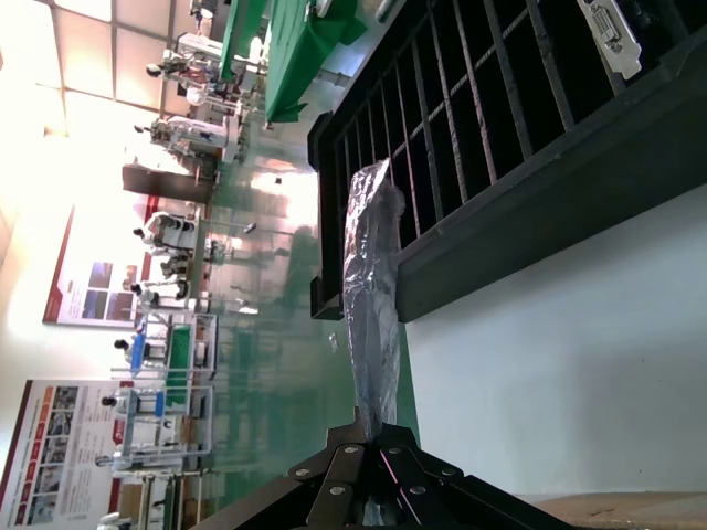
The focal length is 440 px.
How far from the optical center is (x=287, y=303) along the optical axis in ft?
12.695

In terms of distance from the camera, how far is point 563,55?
0.361 m

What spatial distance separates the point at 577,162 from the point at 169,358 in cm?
656.5

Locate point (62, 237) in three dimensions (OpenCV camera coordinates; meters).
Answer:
(-4.799, -0.417, 7.151)

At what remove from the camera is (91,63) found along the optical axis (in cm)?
645.0

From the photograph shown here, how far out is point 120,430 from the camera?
6472 millimetres

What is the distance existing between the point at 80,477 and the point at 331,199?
7.379m

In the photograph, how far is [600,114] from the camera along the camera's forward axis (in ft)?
0.957

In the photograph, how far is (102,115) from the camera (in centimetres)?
725.3

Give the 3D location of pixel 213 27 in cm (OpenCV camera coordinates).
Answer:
(-182.7, -315.3, 574.1)

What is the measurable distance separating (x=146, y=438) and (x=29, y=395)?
1.882m

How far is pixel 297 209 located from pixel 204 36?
3.261 meters

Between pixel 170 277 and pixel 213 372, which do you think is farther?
pixel 213 372

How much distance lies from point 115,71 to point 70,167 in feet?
6.584

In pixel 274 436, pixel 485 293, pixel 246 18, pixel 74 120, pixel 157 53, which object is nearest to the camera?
pixel 485 293

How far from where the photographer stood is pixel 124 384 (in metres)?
6.376

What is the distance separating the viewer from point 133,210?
301.68 inches

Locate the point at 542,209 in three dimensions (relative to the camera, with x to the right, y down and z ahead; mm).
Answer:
(170, -48, 383)

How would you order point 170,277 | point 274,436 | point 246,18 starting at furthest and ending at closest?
point 170,277
point 246,18
point 274,436

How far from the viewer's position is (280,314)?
4036 mm

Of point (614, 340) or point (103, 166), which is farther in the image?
point (103, 166)

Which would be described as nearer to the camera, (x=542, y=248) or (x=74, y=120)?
(x=542, y=248)

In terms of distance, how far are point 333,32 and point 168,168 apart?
6721 millimetres
